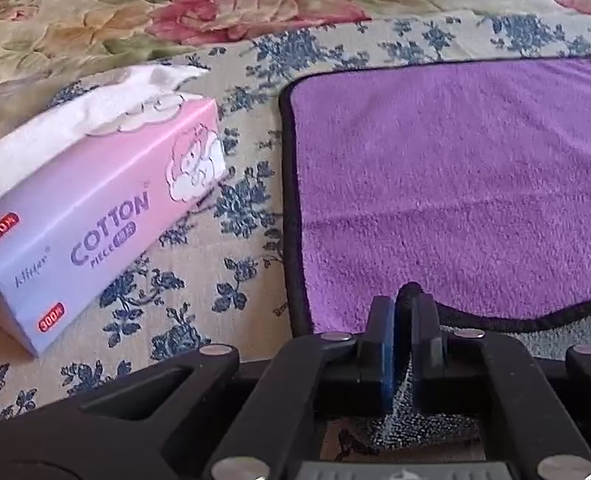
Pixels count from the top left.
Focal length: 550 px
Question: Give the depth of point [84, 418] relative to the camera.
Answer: It's about 7.6 cm away.

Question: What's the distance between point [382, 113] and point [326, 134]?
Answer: About 4.5 cm, straight-line.

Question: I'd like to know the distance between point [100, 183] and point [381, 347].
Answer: Looks like 17.9 cm.

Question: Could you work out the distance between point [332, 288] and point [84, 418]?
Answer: About 18.0 cm, straight-line.

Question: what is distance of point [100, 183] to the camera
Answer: 24.1 cm or so.

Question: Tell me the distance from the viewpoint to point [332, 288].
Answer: I'd say 24.9 cm.

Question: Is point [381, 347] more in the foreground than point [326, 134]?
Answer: Yes.

